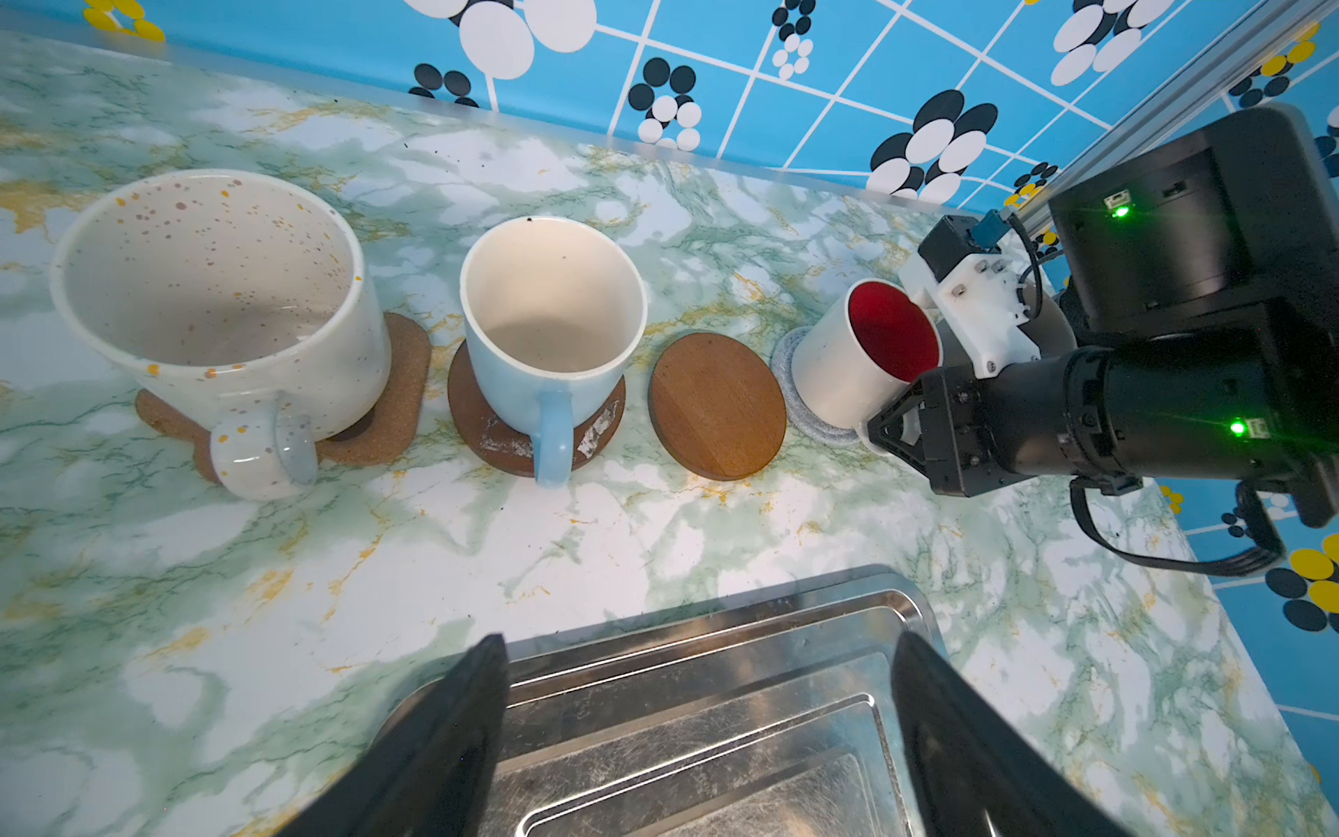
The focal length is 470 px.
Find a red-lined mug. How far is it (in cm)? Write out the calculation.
Location: (842, 364)
Edge pixels: (828, 311), (894, 397)
Size in the image = sqrt((894 - 828)^2 + (397 - 311)^2) = 108 px
True size ≈ 7.2 cm
Depth = focal length * true size / size in the image = 470 * 7.2 / 108 = 31.3 cm
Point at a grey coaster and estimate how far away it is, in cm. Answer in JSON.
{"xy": [782, 371], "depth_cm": 39.0}
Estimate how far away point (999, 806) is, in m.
0.063
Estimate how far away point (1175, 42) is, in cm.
50.7
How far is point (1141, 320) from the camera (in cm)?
18.4
